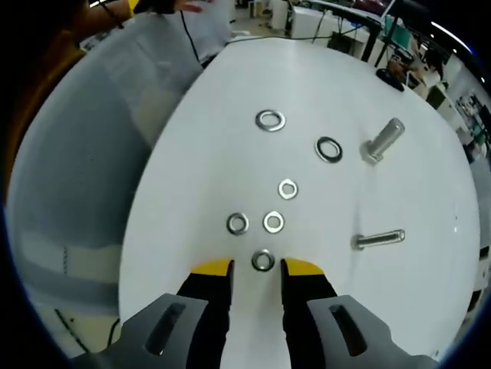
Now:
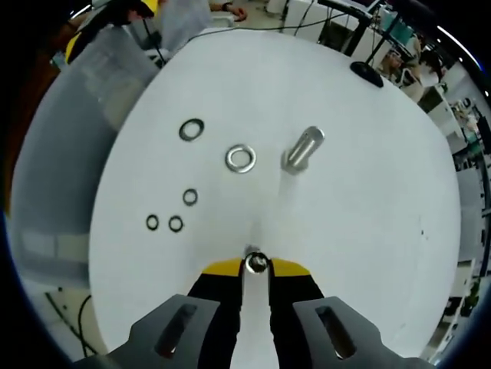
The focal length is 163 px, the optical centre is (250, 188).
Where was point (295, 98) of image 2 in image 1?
[349, 100]
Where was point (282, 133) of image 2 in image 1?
[352, 129]
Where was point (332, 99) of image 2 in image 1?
[374, 102]
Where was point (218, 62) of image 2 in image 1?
[267, 65]
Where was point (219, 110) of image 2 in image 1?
[289, 106]
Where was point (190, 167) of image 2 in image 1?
[278, 158]
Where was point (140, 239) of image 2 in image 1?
[215, 251]
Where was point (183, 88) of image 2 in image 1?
[241, 84]
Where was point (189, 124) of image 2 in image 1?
[263, 117]
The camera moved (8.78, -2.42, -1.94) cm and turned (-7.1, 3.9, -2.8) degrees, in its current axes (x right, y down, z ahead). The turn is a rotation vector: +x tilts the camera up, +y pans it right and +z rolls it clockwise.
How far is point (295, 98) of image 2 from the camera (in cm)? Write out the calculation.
In image 1: (349, 100)
Lens distortion: too large to triangulate
Estimated depth ≈ 21.5 cm
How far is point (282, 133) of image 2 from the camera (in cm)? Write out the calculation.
In image 1: (352, 129)
Lens distortion: too large to triangulate
Estimated depth ≈ 19.6 cm
